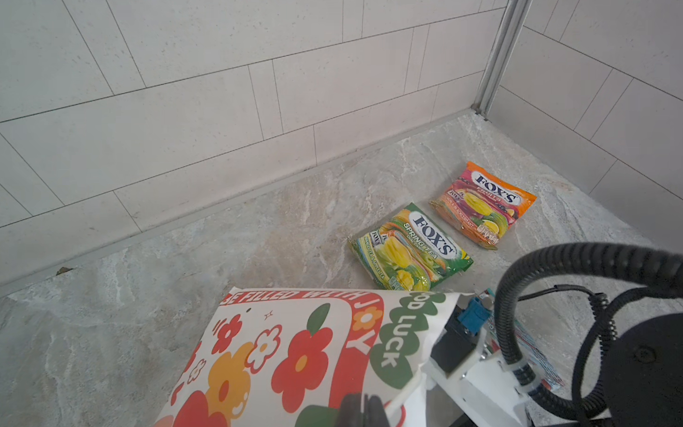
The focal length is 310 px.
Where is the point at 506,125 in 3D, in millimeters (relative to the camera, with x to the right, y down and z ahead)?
(410, -202, 765)

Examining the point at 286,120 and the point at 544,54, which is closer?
the point at 286,120

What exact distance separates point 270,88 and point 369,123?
0.23 meters

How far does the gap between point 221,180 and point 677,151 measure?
781mm

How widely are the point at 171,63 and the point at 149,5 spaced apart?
0.200 ft

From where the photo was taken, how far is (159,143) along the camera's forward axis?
478 mm

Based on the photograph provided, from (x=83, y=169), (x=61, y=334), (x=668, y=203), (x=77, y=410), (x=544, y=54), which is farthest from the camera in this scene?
(x=544, y=54)

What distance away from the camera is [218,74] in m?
0.46

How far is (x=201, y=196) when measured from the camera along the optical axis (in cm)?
56.6

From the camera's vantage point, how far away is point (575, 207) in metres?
0.56

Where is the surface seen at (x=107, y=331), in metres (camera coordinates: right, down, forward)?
(-0.304, 0.144, 0.417)

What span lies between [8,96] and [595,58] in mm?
869

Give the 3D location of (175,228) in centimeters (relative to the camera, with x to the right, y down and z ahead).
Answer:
(-27.0, 2.5, 52.6)

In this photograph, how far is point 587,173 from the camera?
2.089 feet

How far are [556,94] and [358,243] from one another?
534 mm

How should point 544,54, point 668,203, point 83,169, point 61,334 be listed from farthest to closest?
point 544,54 > point 668,203 > point 83,169 > point 61,334

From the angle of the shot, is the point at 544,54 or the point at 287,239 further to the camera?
the point at 544,54

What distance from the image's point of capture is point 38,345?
15.99 inches

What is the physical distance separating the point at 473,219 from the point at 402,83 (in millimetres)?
307

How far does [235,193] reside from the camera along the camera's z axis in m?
0.59

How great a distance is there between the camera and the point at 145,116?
448 millimetres

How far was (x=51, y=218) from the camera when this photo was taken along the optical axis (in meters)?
0.46

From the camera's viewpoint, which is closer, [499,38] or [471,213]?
[471,213]
